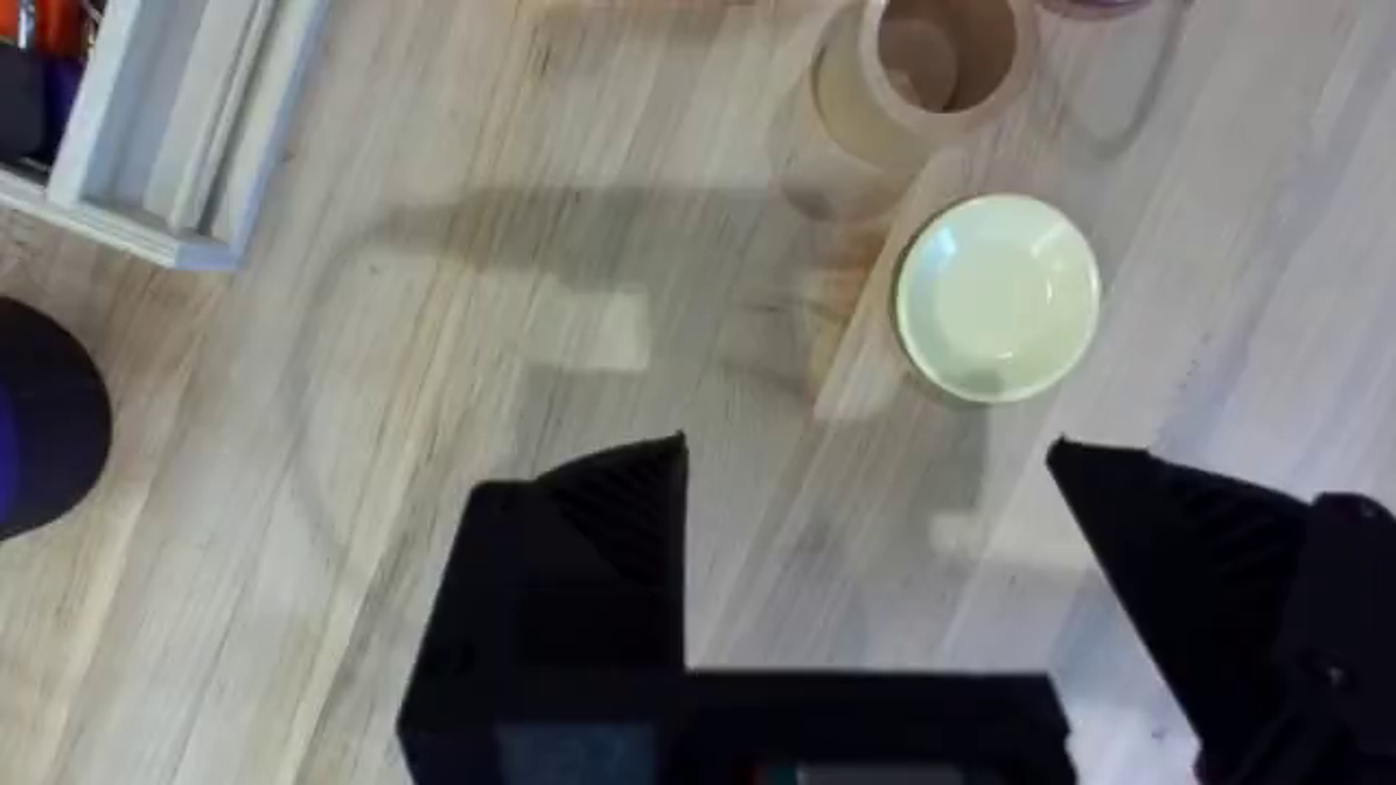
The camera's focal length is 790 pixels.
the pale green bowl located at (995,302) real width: 7.9 cm.
